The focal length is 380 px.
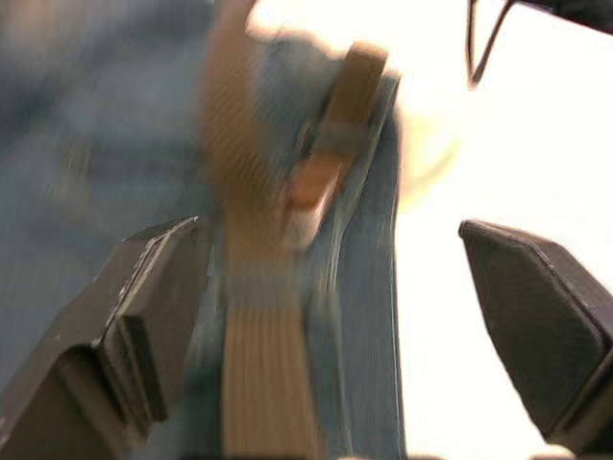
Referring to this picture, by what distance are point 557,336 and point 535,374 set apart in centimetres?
1.1

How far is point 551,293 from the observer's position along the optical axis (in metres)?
0.068

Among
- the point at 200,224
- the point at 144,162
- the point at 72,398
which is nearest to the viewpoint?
the point at 72,398

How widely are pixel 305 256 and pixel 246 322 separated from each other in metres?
0.040

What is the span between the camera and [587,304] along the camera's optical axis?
0.203ft

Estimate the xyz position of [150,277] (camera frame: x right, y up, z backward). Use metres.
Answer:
(-0.028, -0.008, -0.066)

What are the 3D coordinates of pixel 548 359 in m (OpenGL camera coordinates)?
(0.045, -0.024, -0.070)

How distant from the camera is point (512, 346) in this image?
81mm

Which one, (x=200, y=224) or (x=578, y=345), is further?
(x=200, y=224)

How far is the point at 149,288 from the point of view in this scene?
0.212 feet

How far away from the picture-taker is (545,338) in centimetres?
7.0

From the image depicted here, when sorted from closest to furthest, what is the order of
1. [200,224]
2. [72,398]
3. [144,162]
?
[72,398] < [200,224] < [144,162]

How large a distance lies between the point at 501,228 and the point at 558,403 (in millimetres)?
36

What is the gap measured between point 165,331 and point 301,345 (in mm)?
75

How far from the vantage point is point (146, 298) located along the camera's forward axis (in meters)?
0.063

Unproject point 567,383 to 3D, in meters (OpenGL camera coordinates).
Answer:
(0.046, -0.027, -0.065)

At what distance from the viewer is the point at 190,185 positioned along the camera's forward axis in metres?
0.179

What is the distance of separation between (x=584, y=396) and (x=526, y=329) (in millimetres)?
16

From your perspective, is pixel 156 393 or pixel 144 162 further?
pixel 144 162

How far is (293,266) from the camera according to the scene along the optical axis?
0.510 feet

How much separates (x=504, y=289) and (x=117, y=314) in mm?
77

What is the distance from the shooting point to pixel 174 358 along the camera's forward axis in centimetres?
7.3

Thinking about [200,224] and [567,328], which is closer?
[567,328]
